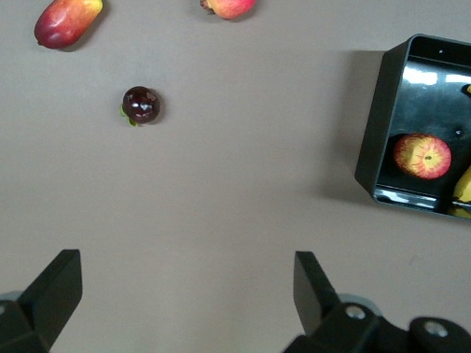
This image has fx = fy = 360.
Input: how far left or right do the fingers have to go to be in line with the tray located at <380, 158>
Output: Right: 9.9 in
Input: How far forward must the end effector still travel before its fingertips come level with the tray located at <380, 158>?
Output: Roughly 13.8 in
